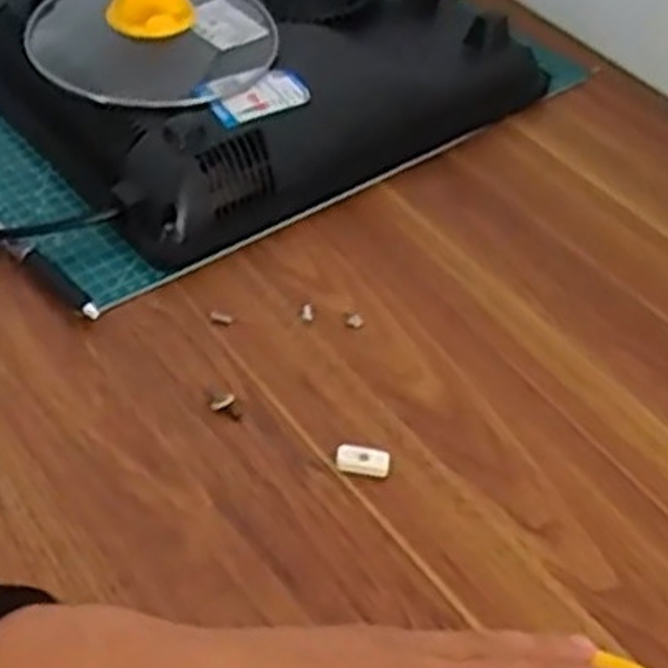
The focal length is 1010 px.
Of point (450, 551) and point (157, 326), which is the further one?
point (157, 326)

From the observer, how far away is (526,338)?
23.12 inches

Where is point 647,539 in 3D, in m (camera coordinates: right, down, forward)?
(0.151, 0.100, 0.497)

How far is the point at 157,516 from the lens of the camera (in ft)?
1.524

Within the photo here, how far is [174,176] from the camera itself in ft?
1.863

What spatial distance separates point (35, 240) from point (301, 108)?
0.183 meters

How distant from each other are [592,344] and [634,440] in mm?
71

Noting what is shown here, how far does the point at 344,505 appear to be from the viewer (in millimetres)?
487

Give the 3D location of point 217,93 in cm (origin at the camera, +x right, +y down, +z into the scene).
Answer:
(-7.2, -14.7, 61.5)

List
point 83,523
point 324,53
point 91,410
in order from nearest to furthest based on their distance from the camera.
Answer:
point 83,523, point 91,410, point 324,53

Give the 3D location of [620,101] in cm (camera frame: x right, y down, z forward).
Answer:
(21.6, -17.5, 77.6)

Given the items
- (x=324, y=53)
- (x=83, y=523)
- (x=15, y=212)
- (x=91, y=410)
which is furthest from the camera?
(x=324, y=53)

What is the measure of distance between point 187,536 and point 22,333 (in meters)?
0.160

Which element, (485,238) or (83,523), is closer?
(83,523)

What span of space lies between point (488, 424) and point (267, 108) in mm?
235

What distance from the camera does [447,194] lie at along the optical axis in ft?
2.172

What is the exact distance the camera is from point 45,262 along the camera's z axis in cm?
56.3

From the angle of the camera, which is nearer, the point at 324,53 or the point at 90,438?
the point at 90,438

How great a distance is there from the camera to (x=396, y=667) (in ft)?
0.876

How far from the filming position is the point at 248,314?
56.5cm

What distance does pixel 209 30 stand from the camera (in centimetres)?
66.9

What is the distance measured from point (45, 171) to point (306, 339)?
21.0 centimetres

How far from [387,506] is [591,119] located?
1.267 ft
